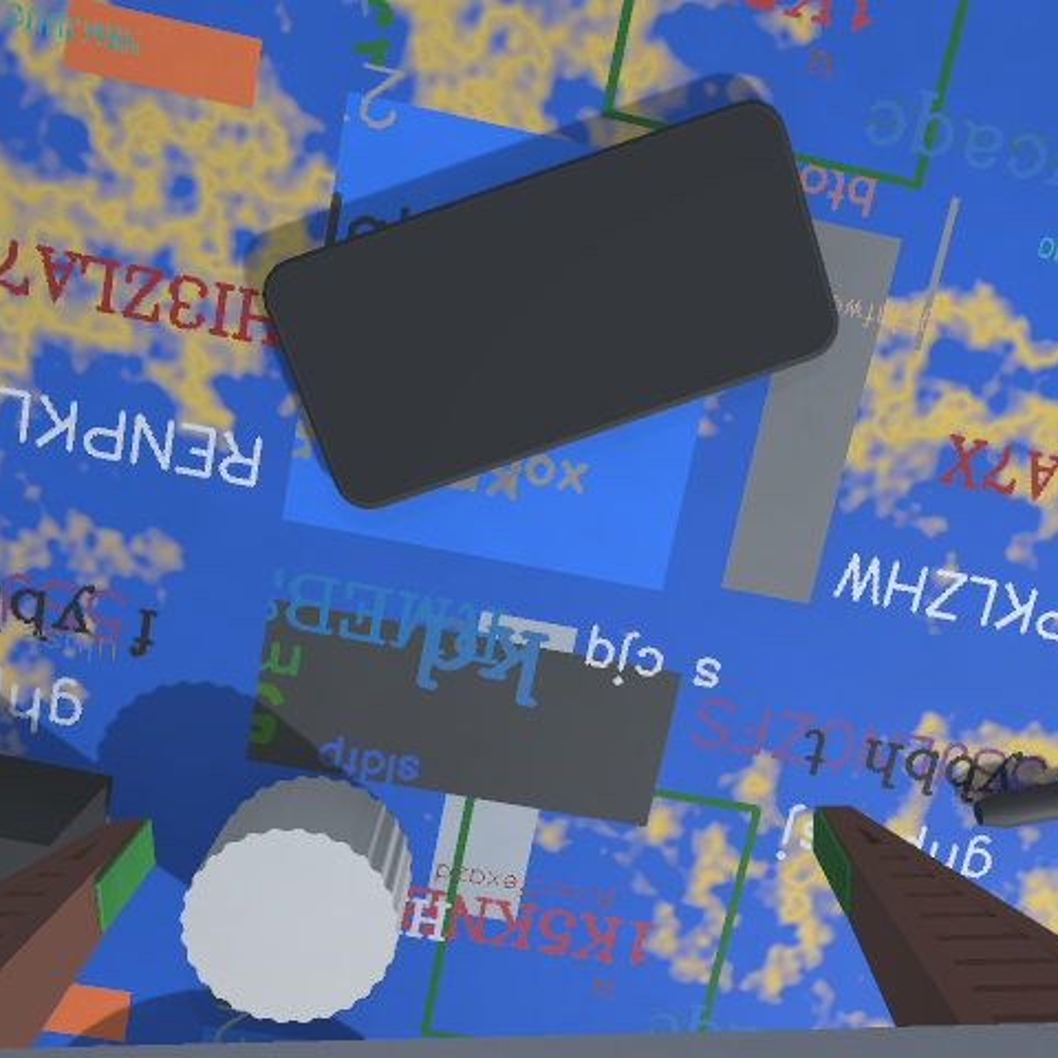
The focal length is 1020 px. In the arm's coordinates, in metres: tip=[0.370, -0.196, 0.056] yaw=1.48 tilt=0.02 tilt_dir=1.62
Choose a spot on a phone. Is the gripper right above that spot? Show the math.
Phone: pixel (556, 305)
Going straight down, the gripper lands at: (507, 578)
Gap right in the picture ≈ 0.014 m
Gap up in the picture ≈ 0.075 m
Picture right, in the arm's axes = (cos(yaw), sin(yaw)) = (cos(1.48), sin(1.48)) = (0.091, 0.996)
Picture up, in the arm's axes = (-sin(yaw), cos(yaw)) = (-0.996, 0.091)
Move = gap right · picture right + gap up · picture up = 0.014 · (0.091, 0.996) + 0.075 · (-0.996, 0.091) = (-0.073, 0.021) m
Target = tip + move = (0.370, -0.196) + (-0.073, 0.021) = (0.297, -0.175) m
Length of the move = √((-0.073)² + 0.021²) = 0.076 m
Lined up (within 0.02 m)? 0.076 ≥ 0.02, so no
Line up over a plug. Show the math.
Plug: pixel (1039, 803)
Going straight down, the gripper lands at: (507, 578)
Gap right in the picture ≈ 0.154 m
Gap up in the picture ≈ -0.068 m
Picture right, in the arm's axes = (cos(yaw), sin(yaw)) = (cos(1.48), sin(1.48)) = (0.091, 0.996)
Picture up, in the arm's axes = (-sin(yaw), cos(yaw)) = (-0.996, 0.091)
Move = gap right · picture right + gap up · picture up = 0.154 · (0.091, 0.996) + (-0.068) · (-0.996, 0.091) = (0.082, 0.147) m
Target = tip + move = (0.370, -0.196) + (0.082, 0.147) = (0.452, -0.049) m
Length of the move = √(0.082² + 0.147²) = 0.168 m
Lined up to begin with (within 0.02 m)? 0.168 ≥ 0.02, so no
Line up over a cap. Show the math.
Cap: pixel (298, 900)
Going straight down, the gripper lands at: (507, 578)
Gap right in the picture ≈ -0.056 m
Gap up in the picture ≈ -0.079 m
Picture right, in the arm's axes = (cos(yaw), sin(yaw)) = (cos(1.48), sin(1.48)) = (0.091, 0.996)
Picture up, in the arm's axes = (-sin(yaw), cos(yaw)) = (-0.996, 0.091)
Move = gap right · picture right + gap up · picture up = -0.056 · (0.091, 0.996) + (-0.079) · (-0.996, 0.091) = (0.074, -0.063) m
Target = tip + move = (0.370, -0.196) + (0.074, -0.063) = (0.444, -0.259) m
Length of the move = √(0.074² + (-0.063)²) = 0.097 m
Lined up to begin with (within 0.02 m)? 0.097 ≥ 0.02, so no
